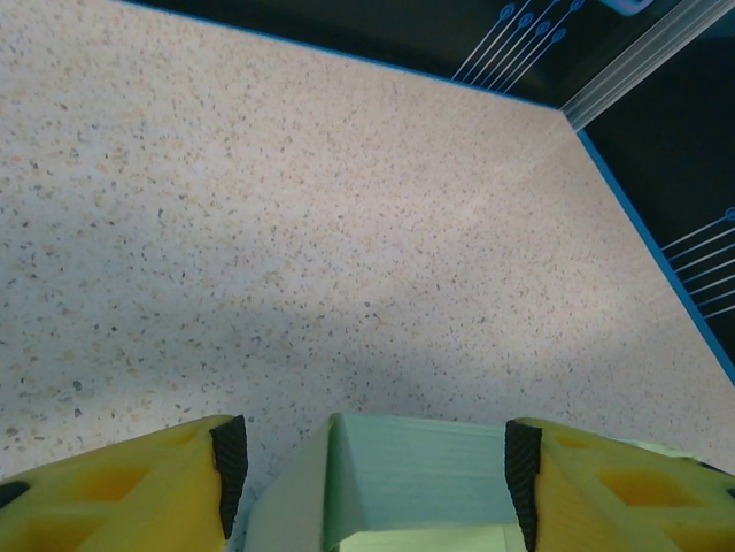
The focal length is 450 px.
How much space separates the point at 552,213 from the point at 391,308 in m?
0.294

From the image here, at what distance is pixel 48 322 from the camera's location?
20.0 centimetres

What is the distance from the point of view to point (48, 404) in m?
0.186

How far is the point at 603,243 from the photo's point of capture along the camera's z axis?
54.6 cm

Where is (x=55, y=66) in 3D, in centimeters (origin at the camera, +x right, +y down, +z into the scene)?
(-18.5, -12.4, 26.3)

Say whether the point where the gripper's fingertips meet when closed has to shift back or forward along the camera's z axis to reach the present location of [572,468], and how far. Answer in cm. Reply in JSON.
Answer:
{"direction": "back", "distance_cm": 2.6}

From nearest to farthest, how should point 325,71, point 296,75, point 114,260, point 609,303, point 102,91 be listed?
point 114,260 → point 102,91 → point 296,75 → point 325,71 → point 609,303

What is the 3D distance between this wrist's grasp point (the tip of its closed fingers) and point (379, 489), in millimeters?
42

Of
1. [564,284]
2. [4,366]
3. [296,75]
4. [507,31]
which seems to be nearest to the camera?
[4,366]

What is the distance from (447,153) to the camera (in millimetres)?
450

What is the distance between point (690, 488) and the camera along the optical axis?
2.44 inches

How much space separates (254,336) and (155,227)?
0.270ft

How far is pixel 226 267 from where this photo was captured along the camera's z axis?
261 mm

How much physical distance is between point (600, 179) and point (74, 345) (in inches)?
26.06

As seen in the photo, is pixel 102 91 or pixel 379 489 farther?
pixel 102 91

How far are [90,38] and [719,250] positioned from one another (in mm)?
741

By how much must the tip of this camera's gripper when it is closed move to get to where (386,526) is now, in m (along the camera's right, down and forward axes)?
(0.004, 0.031, 0.023)

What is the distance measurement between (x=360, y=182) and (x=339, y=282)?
0.100 meters

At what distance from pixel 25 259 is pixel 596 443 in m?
0.241

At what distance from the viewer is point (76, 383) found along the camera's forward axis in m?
0.195

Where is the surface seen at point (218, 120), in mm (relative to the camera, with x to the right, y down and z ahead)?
(-104, -108, 311)

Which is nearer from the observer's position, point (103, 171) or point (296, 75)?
point (103, 171)

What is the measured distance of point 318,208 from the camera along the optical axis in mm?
322

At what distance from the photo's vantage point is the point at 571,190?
22.37 inches

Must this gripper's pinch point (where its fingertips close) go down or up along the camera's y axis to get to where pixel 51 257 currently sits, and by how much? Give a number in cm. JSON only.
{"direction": "up", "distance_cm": 4.3}

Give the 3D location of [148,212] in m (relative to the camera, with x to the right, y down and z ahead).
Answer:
(-0.123, -0.036, 0.251)

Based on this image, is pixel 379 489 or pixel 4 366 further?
pixel 4 366
